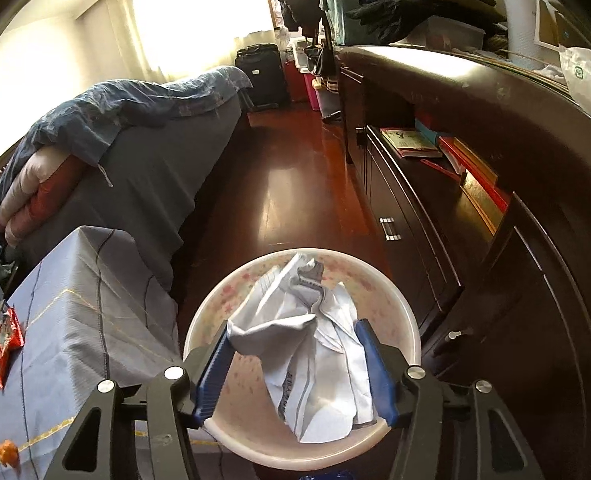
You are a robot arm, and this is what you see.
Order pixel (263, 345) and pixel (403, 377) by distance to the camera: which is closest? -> Pixel (403, 377).
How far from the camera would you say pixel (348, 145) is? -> About 114.8cm.
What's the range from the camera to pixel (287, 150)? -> About 150.8cm.
